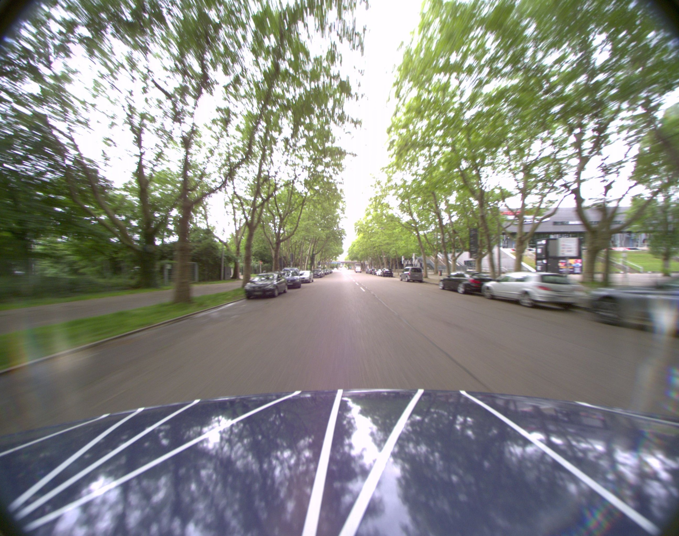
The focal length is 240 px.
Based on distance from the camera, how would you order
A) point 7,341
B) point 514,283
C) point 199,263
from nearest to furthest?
point 7,341, point 514,283, point 199,263

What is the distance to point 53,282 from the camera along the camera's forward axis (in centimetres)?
1409

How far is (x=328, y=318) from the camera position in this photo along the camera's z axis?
804cm

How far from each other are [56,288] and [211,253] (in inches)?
601

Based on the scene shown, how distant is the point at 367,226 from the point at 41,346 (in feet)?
176

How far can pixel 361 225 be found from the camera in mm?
57160

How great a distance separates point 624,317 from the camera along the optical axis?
20.4 ft

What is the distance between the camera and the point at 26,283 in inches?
516

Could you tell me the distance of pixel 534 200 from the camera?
31258mm

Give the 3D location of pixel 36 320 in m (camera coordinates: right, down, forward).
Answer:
(-10.31, 1.69, 8.07)

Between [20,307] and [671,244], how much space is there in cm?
5950

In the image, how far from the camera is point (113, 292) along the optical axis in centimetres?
1532

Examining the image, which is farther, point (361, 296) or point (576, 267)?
point (576, 267)

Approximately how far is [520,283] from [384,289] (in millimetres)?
8105

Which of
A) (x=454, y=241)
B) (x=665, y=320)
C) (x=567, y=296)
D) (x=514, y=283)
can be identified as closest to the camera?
(x=665, y=320)

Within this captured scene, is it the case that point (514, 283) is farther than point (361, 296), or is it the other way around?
point (361, 296)

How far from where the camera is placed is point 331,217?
140 ft

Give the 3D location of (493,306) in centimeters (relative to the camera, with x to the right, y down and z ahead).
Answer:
(653, 151, 1016)

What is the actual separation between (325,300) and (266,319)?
455 centimetres

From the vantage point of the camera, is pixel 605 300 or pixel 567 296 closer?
pixel 605 300

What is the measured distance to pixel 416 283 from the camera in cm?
2515

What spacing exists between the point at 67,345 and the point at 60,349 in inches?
5.9

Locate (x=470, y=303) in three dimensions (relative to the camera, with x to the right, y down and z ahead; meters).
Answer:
(5.83, 1.46, 10.69)
